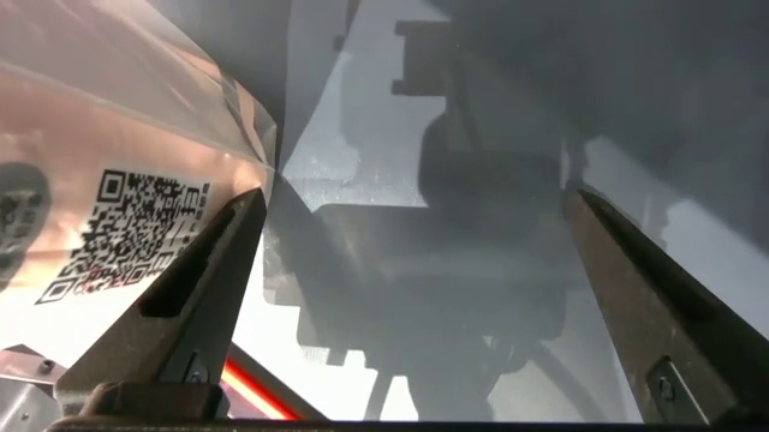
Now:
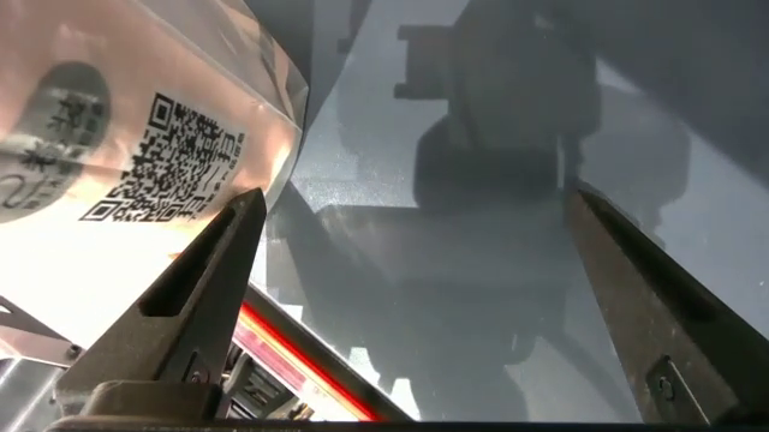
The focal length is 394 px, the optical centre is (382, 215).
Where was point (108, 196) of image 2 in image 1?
[60, 275]
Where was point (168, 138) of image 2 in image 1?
[122, 208]
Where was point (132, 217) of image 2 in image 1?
[95, 288]
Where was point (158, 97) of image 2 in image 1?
[106, 173]
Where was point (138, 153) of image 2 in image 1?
[88, 229]
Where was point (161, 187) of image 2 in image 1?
[118, 253]
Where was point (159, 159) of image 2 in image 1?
[113, 230]
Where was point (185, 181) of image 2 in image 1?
[147, 242]
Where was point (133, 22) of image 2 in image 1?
[71, 108]
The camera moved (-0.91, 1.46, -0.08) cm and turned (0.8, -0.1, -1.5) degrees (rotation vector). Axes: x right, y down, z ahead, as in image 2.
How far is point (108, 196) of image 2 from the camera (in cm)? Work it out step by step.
Match in image 1: (60, 275)
Lens distortion: small
Without the rotation = (60, 275) rotated by (-0.8, 0.1, 1.5) degrees = (59, 272)
Parallax in y = 272 - 196 = 76 px
Pixels from centre = 272 - 215 = 57 px
Depth = (focal length × move down - pixels from centre × move ahead) / parallax = (394 × 1.46 - 57 × (-0.08)) / 76 = (575.24 - (-4.56)) / 76 = 579.8 / 76 = 7.6 cm
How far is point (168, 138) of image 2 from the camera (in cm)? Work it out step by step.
Match in image 1: (122, 208)
Lens distortion: small
Without the rotation = (122, 208) rotated by (-0.8, 0.1, 1.5) degrees = (123, 207)
Parallax in y = 207 - 138 = 69 px
Pixels from centre = 207 - 215 = -8 px
Depth = (focal length × move down - pixels from centre × move ahead) / parallax = (394 × 1.46 - (-8) × (-0.08)) / 69 = (575.24 - 0.64) / 69 = 574.6 / 69 = 8.3 cm
